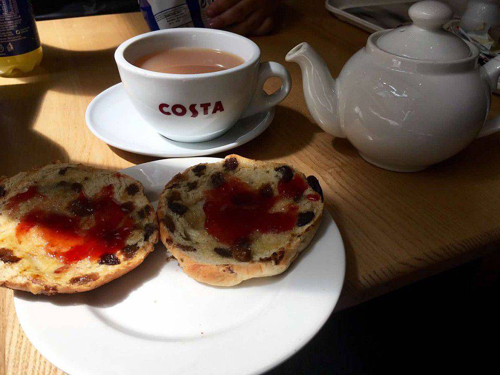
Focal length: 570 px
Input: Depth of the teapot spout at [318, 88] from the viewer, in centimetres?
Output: about 45.3 centimetres
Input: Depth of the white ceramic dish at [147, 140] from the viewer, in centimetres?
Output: about 46.7 centimetres
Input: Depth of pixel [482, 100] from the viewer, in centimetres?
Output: about 40.9 centimetres
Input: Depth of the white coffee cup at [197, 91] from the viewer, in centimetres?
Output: about 42.6 centimetres
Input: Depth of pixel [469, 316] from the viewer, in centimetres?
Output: about 64.0 centimetres
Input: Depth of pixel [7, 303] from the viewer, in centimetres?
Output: about 35.1 centimetres
